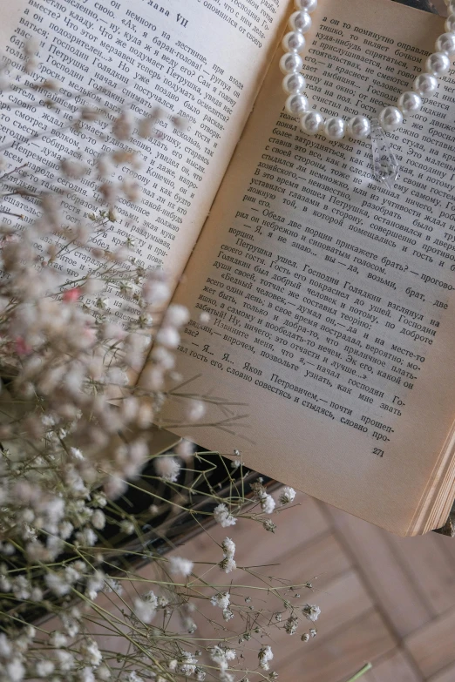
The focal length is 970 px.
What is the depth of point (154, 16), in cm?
40.7
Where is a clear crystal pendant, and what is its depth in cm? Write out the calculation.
Pixel: (383, 157)
Opposite edges: (374, 118), (390, 189)
Apparent span = √((390 − 374)² + (189 − 118)²) = 73 px
Physical span ≈ 3.1 cm
Distance from the camera = focal length × physical span ÷ apparent span = 970 × 3.1 ÷ 73 = 41.2 cm
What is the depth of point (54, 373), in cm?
30.1
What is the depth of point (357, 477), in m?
0.404
